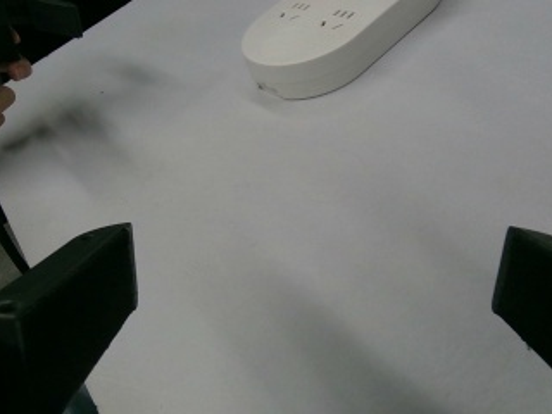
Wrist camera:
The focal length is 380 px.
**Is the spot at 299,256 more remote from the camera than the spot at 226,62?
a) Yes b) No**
b) No

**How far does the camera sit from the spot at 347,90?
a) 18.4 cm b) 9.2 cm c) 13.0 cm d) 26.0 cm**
d) 26.0 cm

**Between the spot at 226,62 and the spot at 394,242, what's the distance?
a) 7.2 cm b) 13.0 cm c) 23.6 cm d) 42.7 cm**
c) 23.6 cm

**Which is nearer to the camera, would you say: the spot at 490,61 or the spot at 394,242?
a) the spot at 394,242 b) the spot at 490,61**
a) the spot at 394,242

